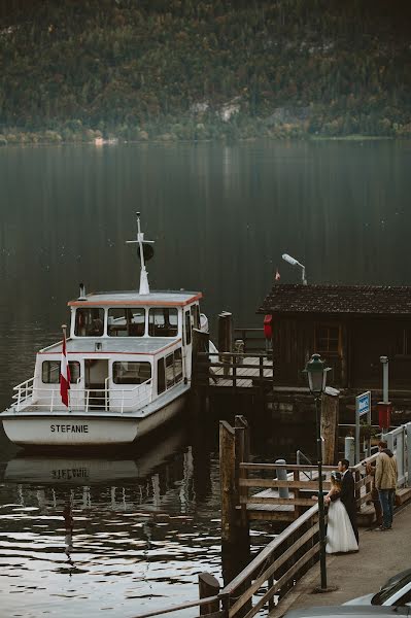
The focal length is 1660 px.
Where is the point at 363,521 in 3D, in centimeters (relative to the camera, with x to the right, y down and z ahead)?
(289, 390, 3039)

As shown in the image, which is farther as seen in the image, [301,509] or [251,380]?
[251,380]

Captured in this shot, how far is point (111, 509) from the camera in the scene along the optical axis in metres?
38.1

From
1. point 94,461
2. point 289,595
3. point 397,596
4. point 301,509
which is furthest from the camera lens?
point 94,461

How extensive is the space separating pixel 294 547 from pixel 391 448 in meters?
5.22

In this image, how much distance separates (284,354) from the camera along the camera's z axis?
155 ft

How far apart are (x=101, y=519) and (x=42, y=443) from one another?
24.2 ft

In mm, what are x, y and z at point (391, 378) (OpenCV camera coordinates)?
(5180, 1932, 46062)

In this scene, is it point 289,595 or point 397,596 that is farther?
point 289,595

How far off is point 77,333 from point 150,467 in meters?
7.79

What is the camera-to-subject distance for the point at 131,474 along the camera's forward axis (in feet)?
138

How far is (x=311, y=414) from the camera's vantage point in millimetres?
46656

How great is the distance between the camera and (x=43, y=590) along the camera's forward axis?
1230 inches

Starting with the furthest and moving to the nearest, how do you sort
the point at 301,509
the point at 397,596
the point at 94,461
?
the point at 94,461 > the point at 301,509 > the point at 397,596

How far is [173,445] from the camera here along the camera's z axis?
1799 inches

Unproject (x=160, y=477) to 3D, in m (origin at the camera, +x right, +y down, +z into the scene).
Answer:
(-1.14, 4.25, 41.88)

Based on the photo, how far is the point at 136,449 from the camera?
147 feet

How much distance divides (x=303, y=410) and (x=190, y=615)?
60.7ft

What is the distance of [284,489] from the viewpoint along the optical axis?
106 feet

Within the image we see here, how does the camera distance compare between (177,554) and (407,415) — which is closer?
(177,554)

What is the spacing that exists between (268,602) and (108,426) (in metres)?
16.4

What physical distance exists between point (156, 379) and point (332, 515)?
18138mm

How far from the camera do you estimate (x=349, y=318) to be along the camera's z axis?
46.3 meters
